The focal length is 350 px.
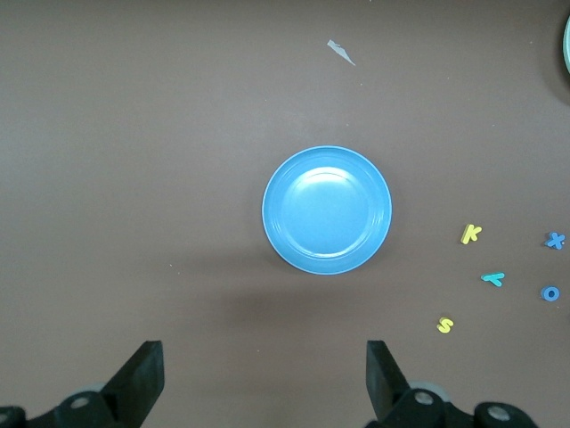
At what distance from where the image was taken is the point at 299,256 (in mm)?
546

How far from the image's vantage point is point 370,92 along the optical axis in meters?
0.536

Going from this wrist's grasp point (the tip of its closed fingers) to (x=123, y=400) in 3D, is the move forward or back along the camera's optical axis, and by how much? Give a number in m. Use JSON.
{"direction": "back", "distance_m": 0.050}

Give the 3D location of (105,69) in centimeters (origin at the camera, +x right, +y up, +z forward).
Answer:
(-28.1, 22.8, 52.8)

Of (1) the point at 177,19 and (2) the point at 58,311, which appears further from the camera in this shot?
(2) the point at 58,311

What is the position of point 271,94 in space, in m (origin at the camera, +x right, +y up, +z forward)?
(-0.026, 0.191, 0.535)

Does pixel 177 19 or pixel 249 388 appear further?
pixel 249 388

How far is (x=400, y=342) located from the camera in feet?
1.882

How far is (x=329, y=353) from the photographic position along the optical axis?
57.4cm

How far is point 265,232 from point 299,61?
0.890ft

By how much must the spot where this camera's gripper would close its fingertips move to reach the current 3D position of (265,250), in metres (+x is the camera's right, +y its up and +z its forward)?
(-0.025, 0.011, 0.393)

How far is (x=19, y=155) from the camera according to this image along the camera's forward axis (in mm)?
539

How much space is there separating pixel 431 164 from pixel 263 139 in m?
0.270

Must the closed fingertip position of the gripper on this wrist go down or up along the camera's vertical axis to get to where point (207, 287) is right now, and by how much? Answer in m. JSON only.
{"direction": "down", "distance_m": 0.051}

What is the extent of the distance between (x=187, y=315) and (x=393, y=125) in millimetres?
450

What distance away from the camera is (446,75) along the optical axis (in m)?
0.535

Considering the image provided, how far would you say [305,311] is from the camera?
1.860ft

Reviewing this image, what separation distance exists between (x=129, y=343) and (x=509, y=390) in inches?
25.49

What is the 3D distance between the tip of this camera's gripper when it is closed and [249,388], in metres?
0.474

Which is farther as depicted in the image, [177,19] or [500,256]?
[500,256]

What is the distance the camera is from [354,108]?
53.8 centimetres

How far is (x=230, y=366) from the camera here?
0.574 m

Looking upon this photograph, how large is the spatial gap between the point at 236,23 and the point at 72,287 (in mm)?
494

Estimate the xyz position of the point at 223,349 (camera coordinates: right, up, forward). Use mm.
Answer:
(-107, -219, 571)

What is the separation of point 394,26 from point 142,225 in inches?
19.78
